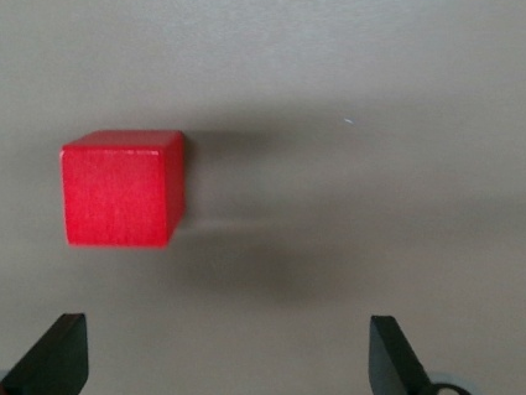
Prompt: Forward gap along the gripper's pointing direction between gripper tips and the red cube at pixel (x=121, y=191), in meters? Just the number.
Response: 0.055

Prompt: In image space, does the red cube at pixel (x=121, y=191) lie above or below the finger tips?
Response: Above.

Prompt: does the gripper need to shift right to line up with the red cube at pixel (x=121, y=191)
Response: No.

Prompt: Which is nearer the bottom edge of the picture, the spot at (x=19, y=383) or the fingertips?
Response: The spot at (x=19, y=383).

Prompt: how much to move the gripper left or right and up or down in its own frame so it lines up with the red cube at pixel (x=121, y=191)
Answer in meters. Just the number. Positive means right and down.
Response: -0.052, -0.037

